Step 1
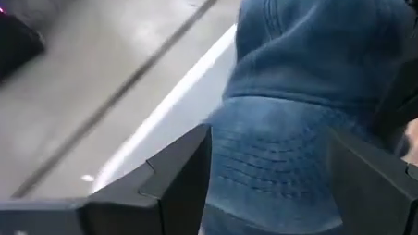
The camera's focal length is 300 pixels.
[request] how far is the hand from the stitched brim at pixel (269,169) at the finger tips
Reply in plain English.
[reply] Measured from the fingertips, the stitched brim at pixel (269,169) is 49 mm away.
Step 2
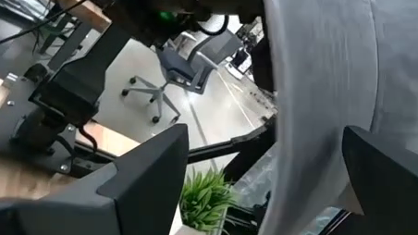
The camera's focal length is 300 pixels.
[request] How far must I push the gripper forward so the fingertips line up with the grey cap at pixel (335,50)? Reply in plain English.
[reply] The along-axis distance from the fingertips to the grey cap at pixel (335,50) works out to 15 mm.
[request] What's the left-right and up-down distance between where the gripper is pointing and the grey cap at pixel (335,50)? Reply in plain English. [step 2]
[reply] To aim the arm at the grey cap at pixel (335,50), jog it 24 mm to the right and 30 mm up.
